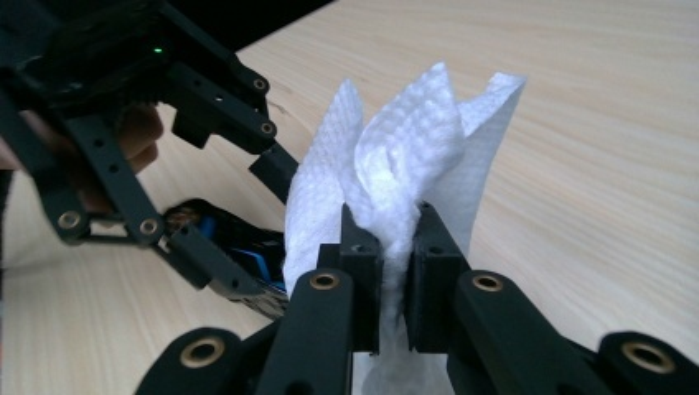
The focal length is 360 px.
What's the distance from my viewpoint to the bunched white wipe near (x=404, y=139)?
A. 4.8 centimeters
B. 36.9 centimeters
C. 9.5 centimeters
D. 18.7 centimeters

C. 9.5 centimeters

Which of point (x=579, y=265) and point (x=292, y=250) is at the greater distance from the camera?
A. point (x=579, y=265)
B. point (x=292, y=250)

A. point (x=579, y=265)

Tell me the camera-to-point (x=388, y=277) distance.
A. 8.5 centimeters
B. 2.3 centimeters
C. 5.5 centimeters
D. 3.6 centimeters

A. 8.5 centimeters

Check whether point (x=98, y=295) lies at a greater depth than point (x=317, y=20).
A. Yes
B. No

B. No

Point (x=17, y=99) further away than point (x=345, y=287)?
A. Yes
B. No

A. Yes

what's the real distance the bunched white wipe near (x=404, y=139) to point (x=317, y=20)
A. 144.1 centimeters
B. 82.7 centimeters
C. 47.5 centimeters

C. 47.5 centimeters

